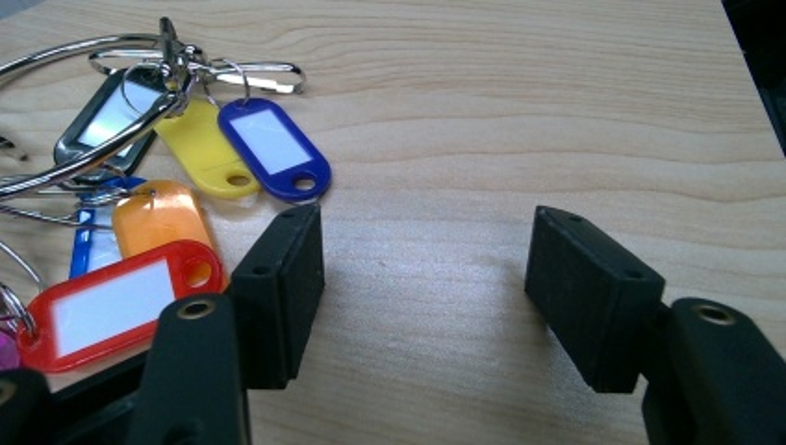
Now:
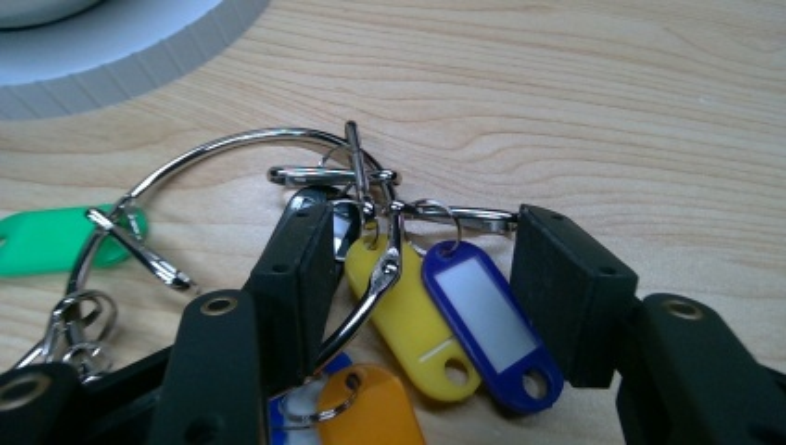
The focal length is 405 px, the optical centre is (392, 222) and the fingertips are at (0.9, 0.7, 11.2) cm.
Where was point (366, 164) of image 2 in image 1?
[174, 45]
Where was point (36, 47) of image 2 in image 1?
out of view
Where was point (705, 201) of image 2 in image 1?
[465, 59]
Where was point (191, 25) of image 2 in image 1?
out of view
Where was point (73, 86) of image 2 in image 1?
out of view
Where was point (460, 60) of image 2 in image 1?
out of view
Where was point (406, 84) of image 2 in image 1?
[229, 1]
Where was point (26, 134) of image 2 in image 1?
out of view
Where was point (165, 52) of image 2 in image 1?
out of view
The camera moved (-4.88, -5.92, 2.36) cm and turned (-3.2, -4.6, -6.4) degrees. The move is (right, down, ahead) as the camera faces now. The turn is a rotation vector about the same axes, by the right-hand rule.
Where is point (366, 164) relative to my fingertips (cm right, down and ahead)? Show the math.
Same point in image 1: (174, 45)
Lens distortion: small
With the camera's turn undone = (174, 45) rotated by (3.2, 4.6, 6.4) degrees = (231, 3)
Shift in y = 3 - 164 = -161 px
Pixels from centre = 3 - 222 = -219 px
Depth = (focal length × move down - pixels from centre × move ahead) / shift = (405 × (-5.92) - (-219) × 2.36) / (-161) = (-2397.6 - (-516.84)) / (-161) = -1880.76 / (-161) = 11.7 cm
Right of the camera = (x - centre x) × depth / focal length = (366 - 392) × 11.7 / 405 = -0.8 cm
Down from the camera = (y - centre y) × depth / focal length = (164 - 222) × 11.7 / 405 = -1.7 cm
Offset = (right, down, depth) - fingertips = (-0.8, -1.7, 11.7) - (0.9, 0.7, 11.2) = (-1.7, -2.4, 0.5) cm
If I closed now, would that point be between the fingertips? no
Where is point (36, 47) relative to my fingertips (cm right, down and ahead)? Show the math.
Same point in image 1: out of view, so can't triangulate
Depth by eye ≈ 13.6 cm
Right of the camera = (x - centre x) × depth / focal length = (36 - 392) × 13.6 / 405 = -12.0 cm
Down from the camera = (y - centre y) × depth / focal length = (47 - 222) × 13.6 / 405 = -5.9 cm
Offset = (right, down, depth) - fingertips = (-12.0, -5.9, 13.6) - (0.9, 0.7, 11.2) = (-12.9, -6.6, 2.4) cm
If I closed now, would that point be between the fingertips? no
